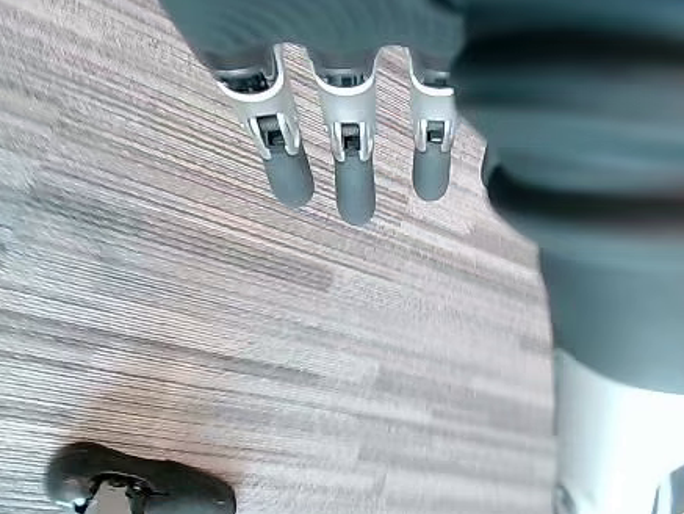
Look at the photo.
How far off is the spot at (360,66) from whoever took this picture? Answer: Roughly 123 mm.
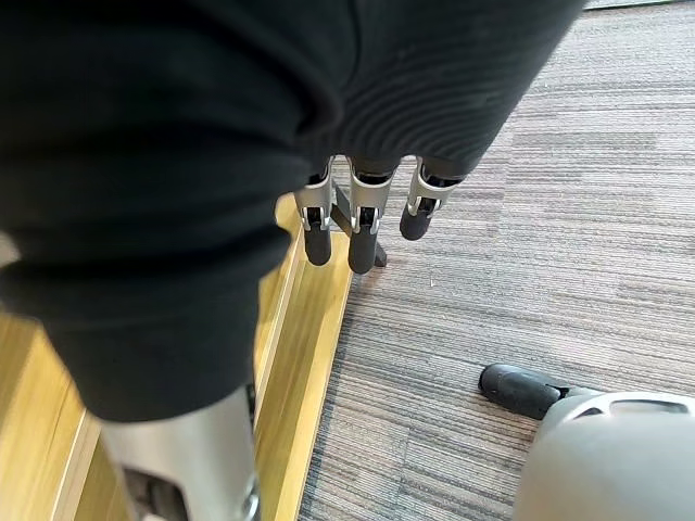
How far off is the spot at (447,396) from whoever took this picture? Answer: Roughly 525 mm.
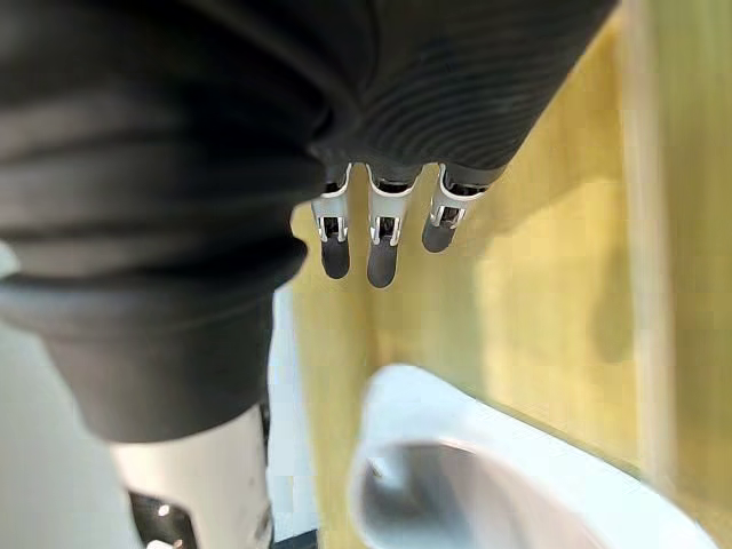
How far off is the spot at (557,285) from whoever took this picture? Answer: Roughly 141 mm.
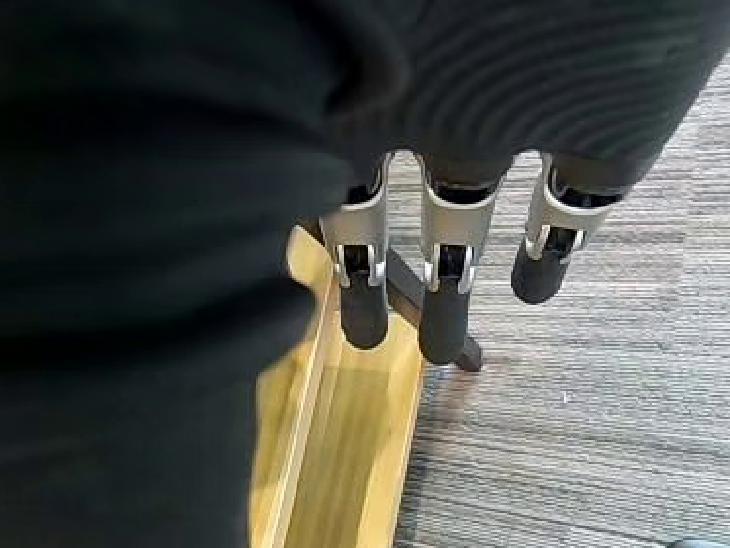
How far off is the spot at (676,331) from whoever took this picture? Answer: Roughly 544 mm.
